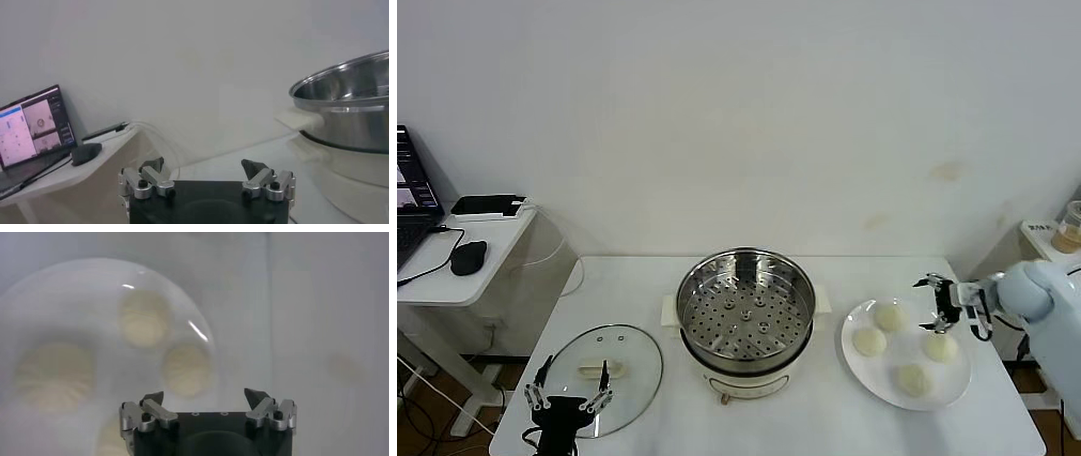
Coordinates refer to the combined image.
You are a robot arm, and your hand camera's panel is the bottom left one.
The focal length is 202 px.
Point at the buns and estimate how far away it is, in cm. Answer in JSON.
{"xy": [186, 369], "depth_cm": 34.5}
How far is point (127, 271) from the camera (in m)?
0.292
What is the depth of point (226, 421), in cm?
15.6
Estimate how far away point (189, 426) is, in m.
0.149
